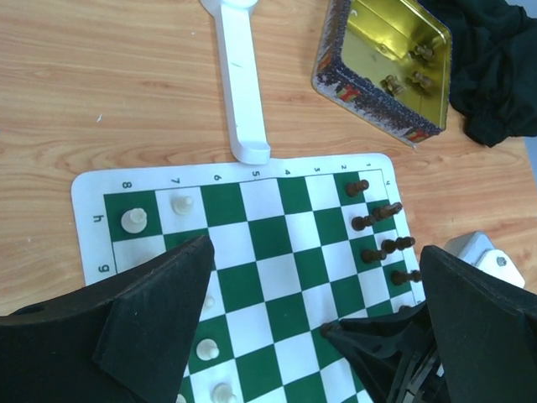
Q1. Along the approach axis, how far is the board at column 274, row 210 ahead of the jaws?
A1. Around 138 millimeters to go.

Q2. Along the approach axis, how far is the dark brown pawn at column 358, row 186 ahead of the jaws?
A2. Around 184 millimeters to go.

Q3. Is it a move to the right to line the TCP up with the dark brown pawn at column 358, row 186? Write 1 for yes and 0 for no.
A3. 1

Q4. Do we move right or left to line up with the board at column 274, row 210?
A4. That's left.

